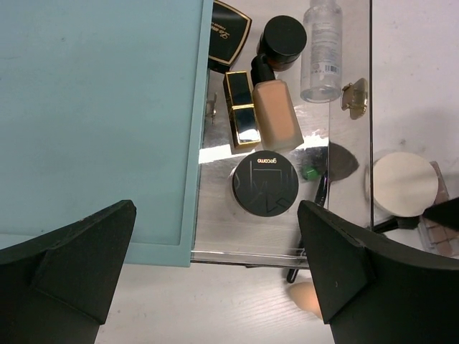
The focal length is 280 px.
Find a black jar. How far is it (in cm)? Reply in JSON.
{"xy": [281, 37], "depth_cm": 27.9}
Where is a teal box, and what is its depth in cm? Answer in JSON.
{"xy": [94, 107], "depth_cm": 20.9}
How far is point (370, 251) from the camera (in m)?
0.079
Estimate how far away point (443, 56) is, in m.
0.432
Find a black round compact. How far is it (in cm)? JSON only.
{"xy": [265, 183], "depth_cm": 25.9}
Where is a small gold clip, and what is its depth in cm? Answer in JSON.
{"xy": [353, 97], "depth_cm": 26.5}
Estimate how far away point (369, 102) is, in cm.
23.8
